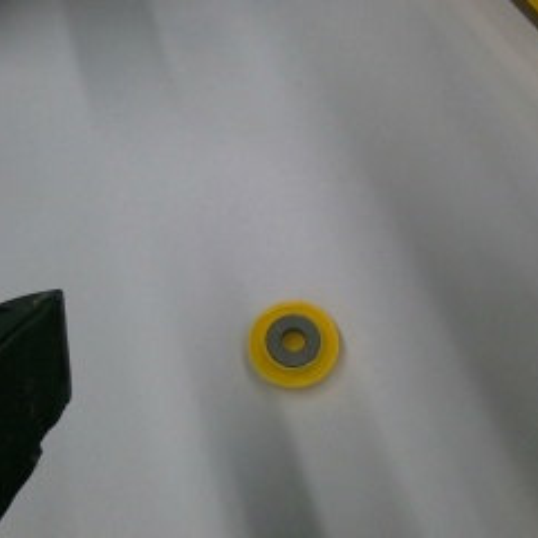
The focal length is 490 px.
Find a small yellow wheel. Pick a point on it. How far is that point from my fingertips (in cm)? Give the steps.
Where the fingertips would meet: pixel (295, 297), depth ≈ 11.2 cm
Small yellow wheel: pixel (294, 337), depth ≈ 16.2 cm
Ahead = object depth - fingertip depth = 16.2 - 11.2 = 5.0 cm
Right of the fingertips ≈ 0.4 cm
Down from the fingertips ≈ 1.6 cm
Straight-line distance = √(ahead² + right² + down²) = √(5.0² + 0.4² + 1.6²) = 5.3 cm
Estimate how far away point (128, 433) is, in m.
0.16
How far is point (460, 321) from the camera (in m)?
0.16
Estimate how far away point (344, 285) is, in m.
0.17
